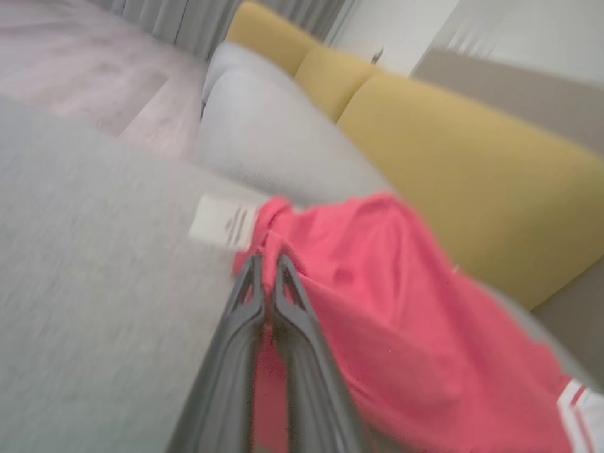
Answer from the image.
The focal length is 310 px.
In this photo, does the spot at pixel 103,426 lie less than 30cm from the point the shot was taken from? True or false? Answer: True.
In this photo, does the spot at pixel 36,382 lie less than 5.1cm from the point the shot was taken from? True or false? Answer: False.
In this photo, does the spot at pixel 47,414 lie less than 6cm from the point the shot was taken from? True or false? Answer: False.
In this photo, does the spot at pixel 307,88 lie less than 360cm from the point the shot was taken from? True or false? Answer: True.
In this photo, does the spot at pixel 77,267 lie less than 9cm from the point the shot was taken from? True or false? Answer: False.
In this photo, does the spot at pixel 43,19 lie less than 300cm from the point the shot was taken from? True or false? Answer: True.
